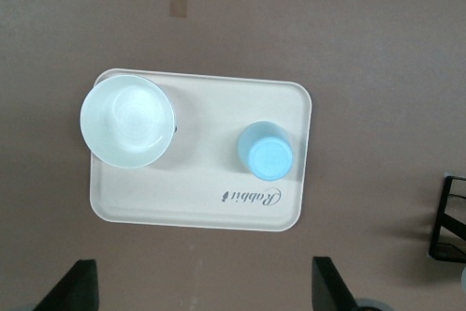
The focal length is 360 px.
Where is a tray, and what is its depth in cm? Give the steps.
Location: (198, 185)
Endpoints: (193, 226), (204, 76)
Size in the image = √((204 − 193)² + (226 − 76)²) = 150 px
Real size ≈ 22.0 cm
Depth = focal length × real size ÷ size in the image = 360 × 22.0 ÷ 150 = 52.8 cm
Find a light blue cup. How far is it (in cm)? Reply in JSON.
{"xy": [265, 151], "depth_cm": 43.6}
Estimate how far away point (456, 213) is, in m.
0.55
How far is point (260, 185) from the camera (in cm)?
53.4
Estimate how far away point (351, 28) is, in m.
0.51
